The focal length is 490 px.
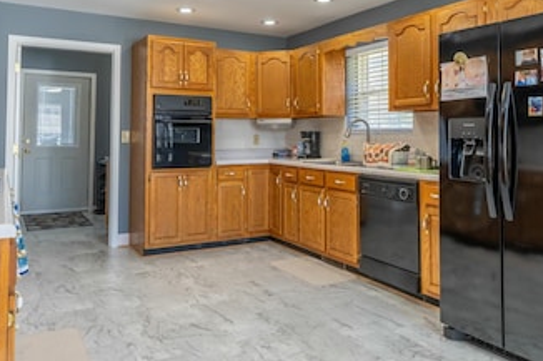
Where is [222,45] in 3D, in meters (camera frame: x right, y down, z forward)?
(-0.59, -1.61, 5.61)

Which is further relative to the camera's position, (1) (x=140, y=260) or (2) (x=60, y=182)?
(2) (x=60, y=182)

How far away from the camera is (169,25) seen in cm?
525

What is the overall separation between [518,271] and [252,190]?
3.10 metres

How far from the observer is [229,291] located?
3.78 metres

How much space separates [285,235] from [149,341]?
2.42 m

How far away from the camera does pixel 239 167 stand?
5199mm

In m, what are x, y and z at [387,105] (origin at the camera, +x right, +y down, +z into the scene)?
(1.07, -0.71, 4.51)

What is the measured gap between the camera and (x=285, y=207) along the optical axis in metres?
5.11

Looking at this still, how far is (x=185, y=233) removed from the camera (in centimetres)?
492

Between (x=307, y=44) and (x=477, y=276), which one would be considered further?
(x=307, y=44)

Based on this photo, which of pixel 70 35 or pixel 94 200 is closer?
pixel 70 35

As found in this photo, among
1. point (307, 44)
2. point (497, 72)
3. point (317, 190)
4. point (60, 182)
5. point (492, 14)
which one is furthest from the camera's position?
point (60, 182)

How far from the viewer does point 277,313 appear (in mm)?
3375

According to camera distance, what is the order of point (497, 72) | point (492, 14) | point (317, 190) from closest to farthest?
point (497, 72) → point (492, 14) → point (317, 190)

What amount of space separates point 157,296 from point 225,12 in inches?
112

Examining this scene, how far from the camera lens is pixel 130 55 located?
5015 millimetres

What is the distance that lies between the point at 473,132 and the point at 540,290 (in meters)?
0.85

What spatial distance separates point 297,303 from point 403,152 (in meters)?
1.59

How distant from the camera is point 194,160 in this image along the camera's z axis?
490cm

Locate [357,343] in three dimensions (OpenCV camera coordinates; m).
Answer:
(0.48, 0.91, 2.94)

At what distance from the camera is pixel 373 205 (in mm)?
3921

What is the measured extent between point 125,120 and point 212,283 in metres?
2.14
